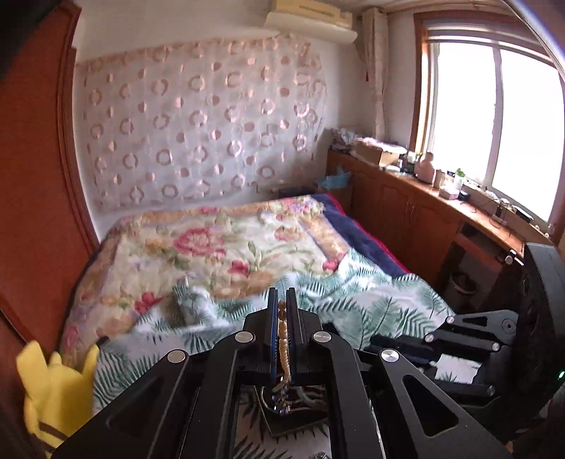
lens-to-surface at x=410, y=180 distance	4.4 feet
the surface at x=270, y=147 vs the surface at x=338, y=246 closest	the surface at x=338, y=246
straight-line distance the surface at x=270, y=147 to the surface at x=188, y=239	4.2 feet
